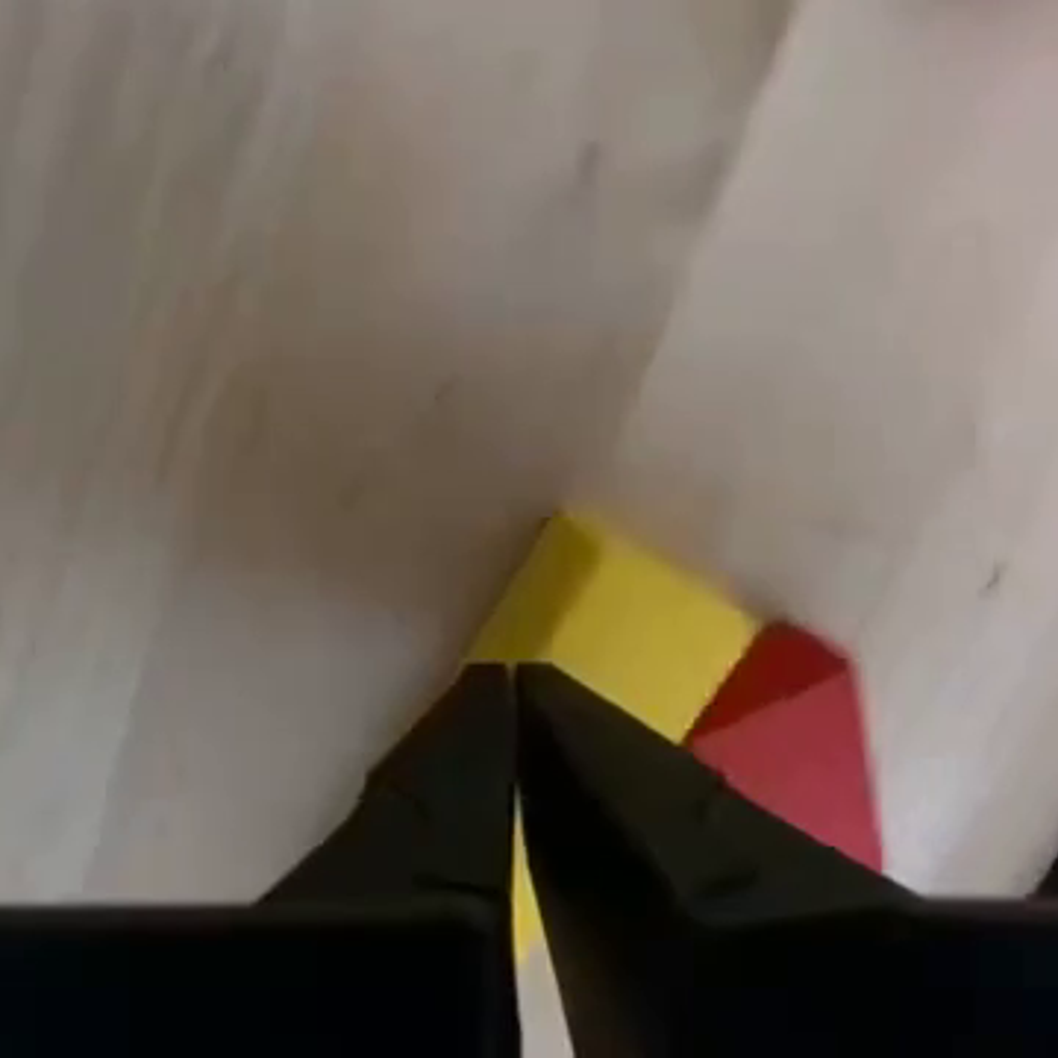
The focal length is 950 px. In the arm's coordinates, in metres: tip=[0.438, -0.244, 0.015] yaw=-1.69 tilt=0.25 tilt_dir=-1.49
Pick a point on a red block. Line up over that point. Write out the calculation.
Red block: pixel (780, 739)
Spot straight below the gripper: (463, 635)
Gap right in the picture ≈ 0.041 m
Gap up in the picture ≈ -0.015 m
Picture right, in the arm's axes = (cos(yaw), sin(yaw)) = (cos(-1.69), sin(-1.69)) = (-0.119, -0.993)
Picture up, in the arm's axes = (-sin(yaw), cos(yaw)) = (0.993, -0.119)
Move = gap right × picture right + gap up × picture up = 0.041 × (-0.119, -0.993) + (-0.015) × (0.993, -0.119) = (-0.020, -0.039) m
New position = tip + move = (0.438, -0.244) + (-0.020, -0.039) = (0.418, -0.283) m
Length of the move = √((-0.020)² + (-0.039)²) = 0.044 m
Lined up before the move (within 0.02 m)? 0.044 ≥ 0.02, so no
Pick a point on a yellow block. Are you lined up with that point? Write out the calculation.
Yellow block: pixel (603, 615)
Spot straight below the gripper: (463, 635)
Gap right in the picture ≈ 0.013 m
Gap up in the picture ≈ 0.006 m
Picture right, in the arm's axes = (cos(yaw), sin(yaw)) = (cos(-1.69), sin(-1.69)) = (-0.119, -0.993)
Picture up, in the arm's axes = (-sin(yaw), cos(yaw)) = (0.993, -0.119)
Move = gap right × picture right + gap up × picture up = 0.013 × (-0.119, -0.993) + 0.006 × (0.993, -0.119) = (0.004, -0.014) m
New position = tip + move = (0.438, -0.244) + (0.004, -0.014) = (0.442, -0.258) m
Length of the move = √(0.004² + (-0.014)²) = 0.015 m
Lined up (within 0.02 m)? 0.015 < 0.02, so yes
